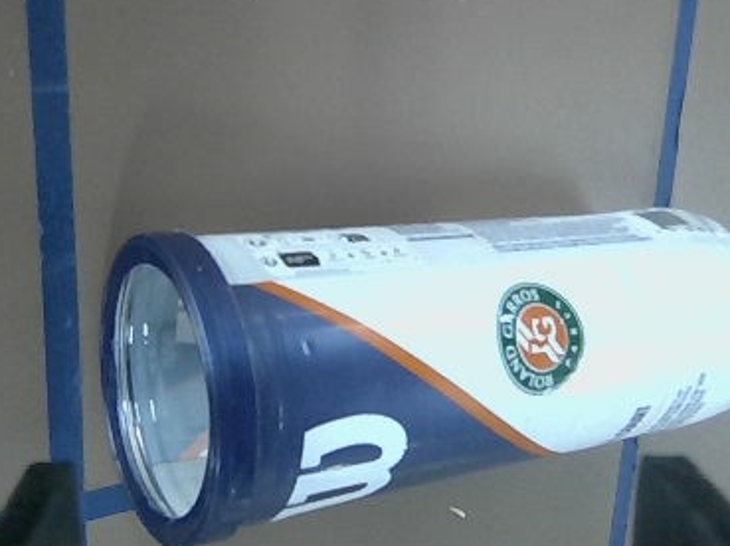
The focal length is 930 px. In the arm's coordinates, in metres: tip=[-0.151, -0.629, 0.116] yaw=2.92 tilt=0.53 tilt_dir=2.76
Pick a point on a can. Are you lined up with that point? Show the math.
Can: at (293, 372)
Spot straight below the gripper: (230, 373)
Error right in the picture: about 0.015 m
Error up in the picture: about -0.004 m
Picture right, in the arm's axes = (cos(yaw), sin(yaw)) = (cos(2.92), sin(2.92)) = (-0.976, 0.220)
Picture up, in the arm's axes = (-sin(yaw), cos(yaw)) = (-0.220, -0.976)
Move = error right * picture right + error up * picture up = 0.015 * (-0.976, 0.220) + (-0.004) * (-0.220, -0.976) = (-0.014, 0.007) m
New position = tip + move = (-0.151, -0.629) + (-0.014, 0.007) = (-0.165, -0.622) m
Distance to move = sqrt((-0.014)^2 + 0.007^2) = 0.016 m
Lined up (within 0.02 m)? 0.016 < 0.02, so yes
